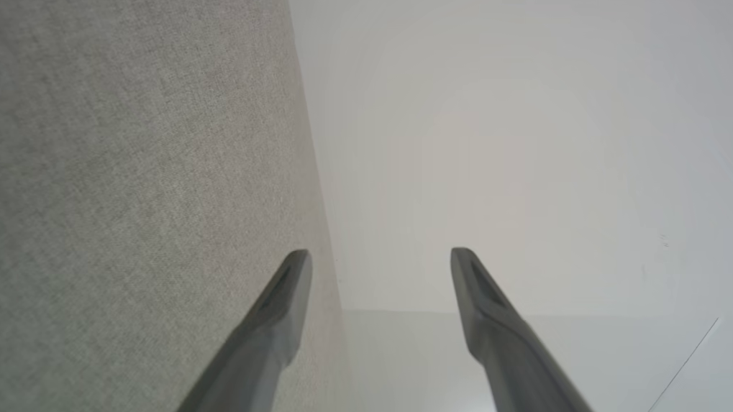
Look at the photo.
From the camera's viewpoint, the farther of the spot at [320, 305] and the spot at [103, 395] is the spot at [320, 305].
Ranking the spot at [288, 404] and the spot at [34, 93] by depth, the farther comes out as the spot at [288, 404].
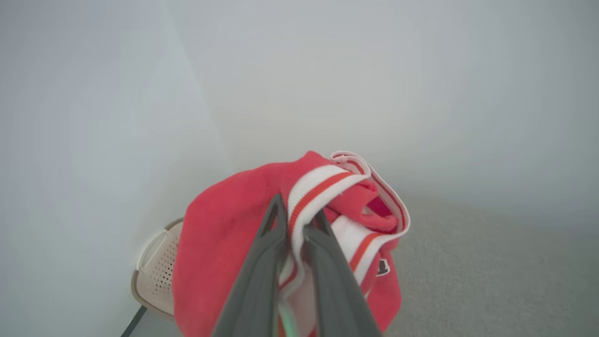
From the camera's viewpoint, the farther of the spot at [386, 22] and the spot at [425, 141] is the spot at [425, 141].
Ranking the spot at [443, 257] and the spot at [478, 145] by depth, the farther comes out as the spot at [478, 145].
